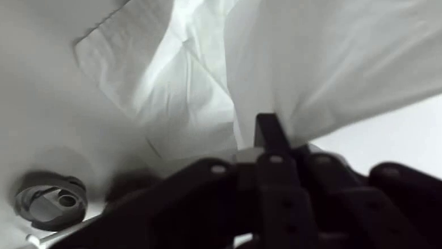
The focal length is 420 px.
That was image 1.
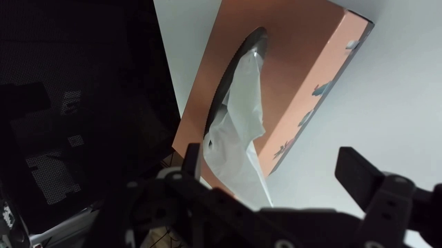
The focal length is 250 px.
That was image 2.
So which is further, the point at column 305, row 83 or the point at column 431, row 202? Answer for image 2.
the point at column 305, row 83
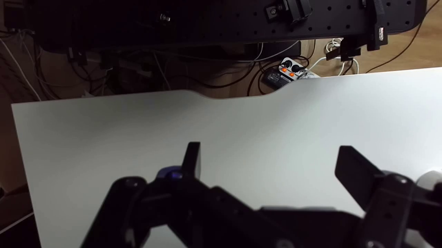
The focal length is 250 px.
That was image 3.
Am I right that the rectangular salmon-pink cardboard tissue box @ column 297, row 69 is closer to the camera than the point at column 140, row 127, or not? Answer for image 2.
Yes.
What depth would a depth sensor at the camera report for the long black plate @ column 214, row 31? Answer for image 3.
That's 17 inches.
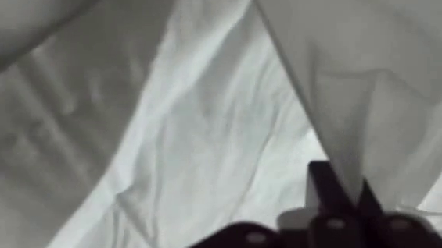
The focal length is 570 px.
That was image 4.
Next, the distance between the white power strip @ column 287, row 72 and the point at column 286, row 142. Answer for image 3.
approx 28 inches
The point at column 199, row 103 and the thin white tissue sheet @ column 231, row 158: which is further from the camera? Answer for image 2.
Probably the point at column 199, row 103.
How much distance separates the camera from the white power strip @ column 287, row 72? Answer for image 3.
I'd say 48 inches.
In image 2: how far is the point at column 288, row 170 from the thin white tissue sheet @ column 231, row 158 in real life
Close to 7 inches.
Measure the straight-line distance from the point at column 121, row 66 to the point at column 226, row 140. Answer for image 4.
Straight line: 3 inches.
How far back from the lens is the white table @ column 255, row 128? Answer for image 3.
It's roughly 23 inches from the lens.
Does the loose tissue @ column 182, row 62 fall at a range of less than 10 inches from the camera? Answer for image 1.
No.
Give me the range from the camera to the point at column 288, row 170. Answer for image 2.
It's about 15 inches away.
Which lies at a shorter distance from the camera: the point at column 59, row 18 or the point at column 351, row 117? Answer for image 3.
I'd say the point at column 59, row 18.
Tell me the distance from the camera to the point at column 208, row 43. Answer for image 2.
Maybe 11 inches.
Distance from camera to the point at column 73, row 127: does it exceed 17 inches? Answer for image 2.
Yes.
